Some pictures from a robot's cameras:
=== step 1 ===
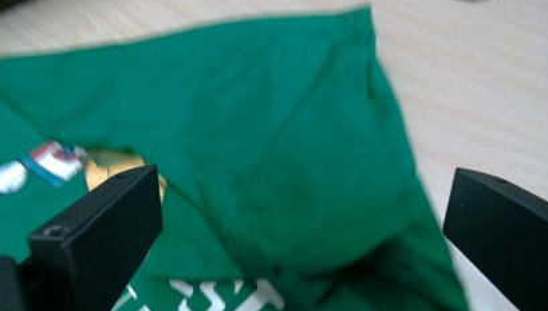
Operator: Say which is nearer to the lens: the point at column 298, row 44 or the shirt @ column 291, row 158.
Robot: the shirt @ column 291, row 158
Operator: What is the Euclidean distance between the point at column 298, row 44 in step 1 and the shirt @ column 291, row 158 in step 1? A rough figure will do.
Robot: 0.09m
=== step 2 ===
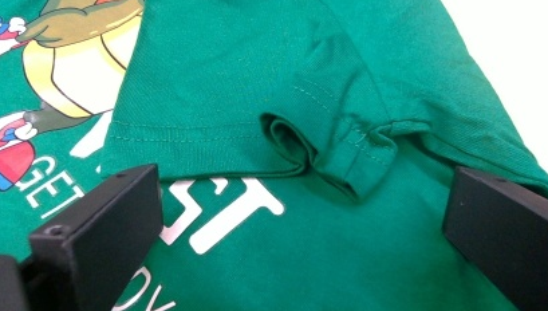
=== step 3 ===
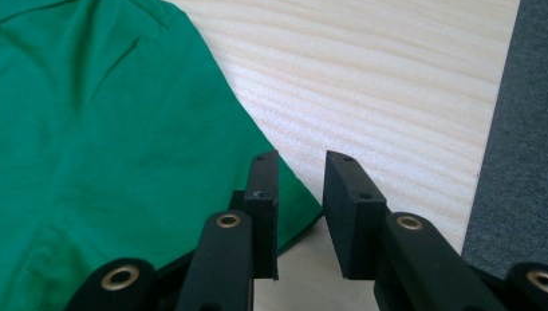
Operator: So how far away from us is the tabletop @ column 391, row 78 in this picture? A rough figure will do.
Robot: 0.14m
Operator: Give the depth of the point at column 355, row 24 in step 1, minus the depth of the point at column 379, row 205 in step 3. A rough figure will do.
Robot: 0.16m
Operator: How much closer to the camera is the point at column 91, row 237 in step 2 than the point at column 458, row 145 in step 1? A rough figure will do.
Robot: 0.12m
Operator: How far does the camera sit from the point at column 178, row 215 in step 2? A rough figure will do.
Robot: 0.09m
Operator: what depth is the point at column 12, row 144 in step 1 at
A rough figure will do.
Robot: 0.18m
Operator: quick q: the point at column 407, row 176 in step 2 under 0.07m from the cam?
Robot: no
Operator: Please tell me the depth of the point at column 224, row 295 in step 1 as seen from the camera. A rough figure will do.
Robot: 0.13m
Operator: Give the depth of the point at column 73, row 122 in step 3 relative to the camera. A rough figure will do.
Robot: 0.14m
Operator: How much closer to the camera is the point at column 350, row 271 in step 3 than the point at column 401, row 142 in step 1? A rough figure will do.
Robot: 0.10m
